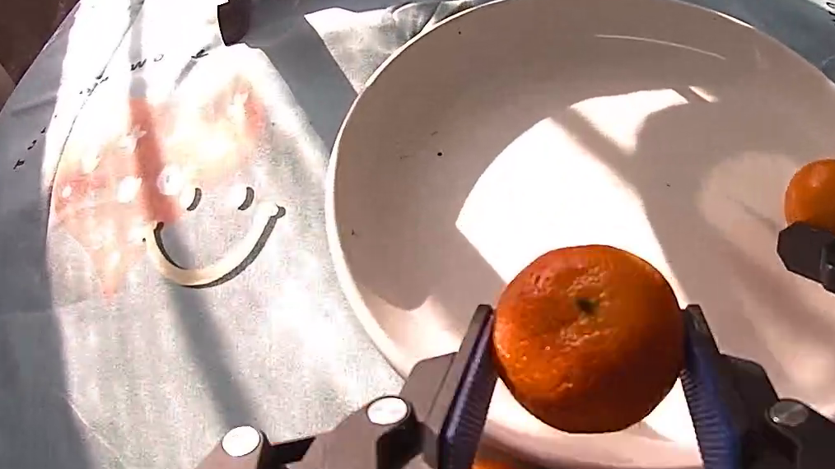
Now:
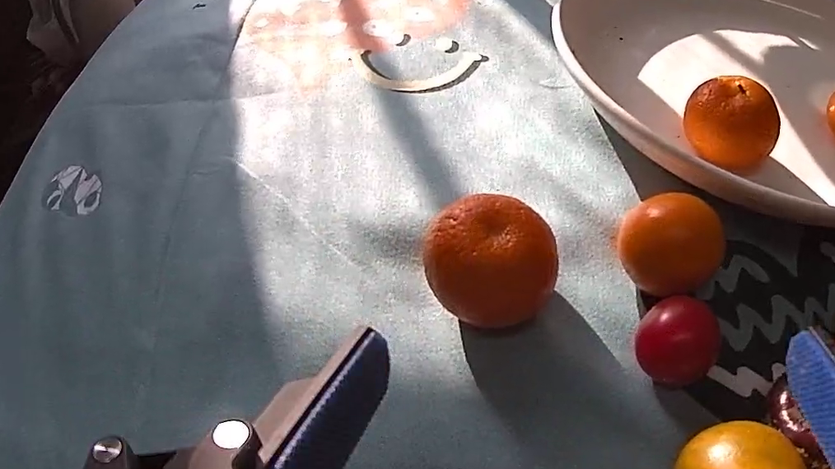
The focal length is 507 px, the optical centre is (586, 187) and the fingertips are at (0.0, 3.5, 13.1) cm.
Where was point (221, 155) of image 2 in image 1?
[56, 390]
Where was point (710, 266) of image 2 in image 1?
out of view
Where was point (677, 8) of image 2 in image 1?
[520, 83]
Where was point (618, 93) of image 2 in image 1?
[425, 261]
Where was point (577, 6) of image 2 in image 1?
[368, 132]
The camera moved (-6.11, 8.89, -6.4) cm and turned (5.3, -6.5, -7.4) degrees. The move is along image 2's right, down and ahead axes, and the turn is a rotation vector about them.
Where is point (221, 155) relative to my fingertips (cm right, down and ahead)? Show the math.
In image 1: (56, 390)
Lens distortion: too large to triangulate
Estimated depth ≈ 19.8 cm
Right of the camera ≈ -17.6 cm
Down from the camera ≈ -1.5 cm
From the fingertips = (right, down, depth) - fingertips = (-17.6, -1.5, 19.8) - (0.0, 3.5, 13.1) = (-17.6, -5.0, 6.7) cm
Between the fingers? no
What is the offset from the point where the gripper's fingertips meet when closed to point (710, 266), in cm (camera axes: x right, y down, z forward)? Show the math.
In image 1: out of view, so can't triangulate
Estimated depth ≈ 17.7 cm
Right of the camera = (x - centre x) * depth / focal length = (710 - 586) * 17.7 / 507 = 4.3 cm
Down from the camera = (y - centre y) * depth / focal length = (266 - 187) * 17.7 / 507 = 2.8 cm
From the fingertips = (right, down, depth) - fingertips = (4.3, 2.8, 17.7) - (0.0, 3.5, 13.1) = (4.3, -0.7, 4.6) cm
Between the fingers? no
